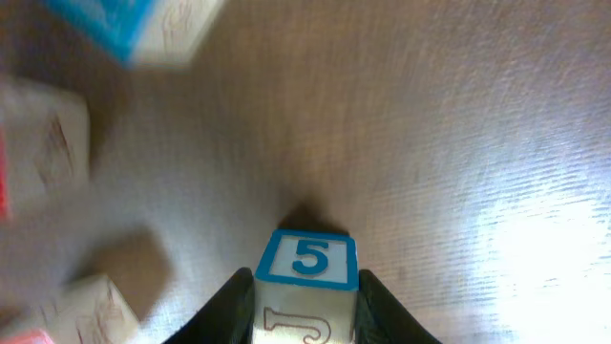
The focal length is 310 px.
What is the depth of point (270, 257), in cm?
9.5
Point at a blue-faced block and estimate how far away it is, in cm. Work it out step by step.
Position in the image: (306, 275)
Edge pixels: (255, 285), (357, 290)
Size in pixels = √((357 − 255)² + (290 − 285)²) = 102 px
Real size ≈ 2.7 cm
Depth = focal length × real size / size in pixels = 310 × 2.7 / 102 = 8.2 cm
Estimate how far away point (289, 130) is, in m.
0.10
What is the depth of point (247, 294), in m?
0.08
